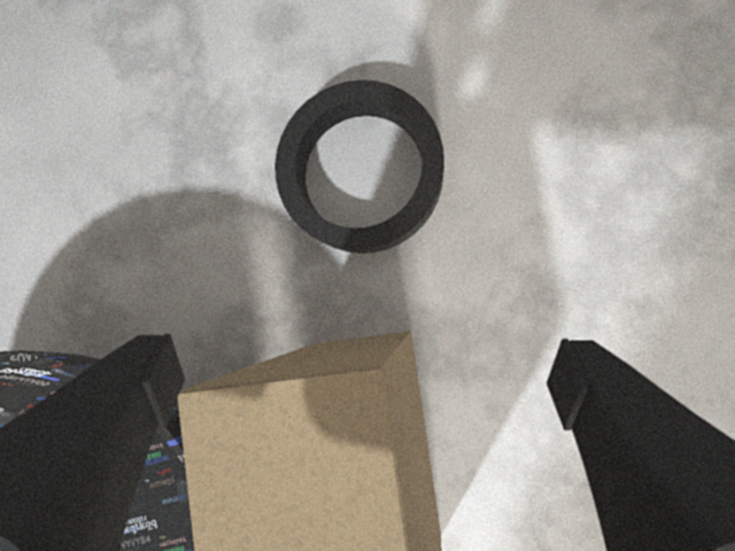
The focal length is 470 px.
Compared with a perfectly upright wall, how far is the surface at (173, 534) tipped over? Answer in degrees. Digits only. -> 90
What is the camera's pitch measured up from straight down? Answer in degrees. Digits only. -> 9
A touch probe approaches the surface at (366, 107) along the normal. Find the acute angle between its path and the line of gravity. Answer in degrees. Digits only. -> 89
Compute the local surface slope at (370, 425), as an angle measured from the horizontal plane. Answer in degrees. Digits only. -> 0
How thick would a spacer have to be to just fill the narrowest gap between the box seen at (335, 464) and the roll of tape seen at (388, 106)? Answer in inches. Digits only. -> 2.0
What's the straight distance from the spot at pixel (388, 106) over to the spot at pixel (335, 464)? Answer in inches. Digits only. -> 8.3
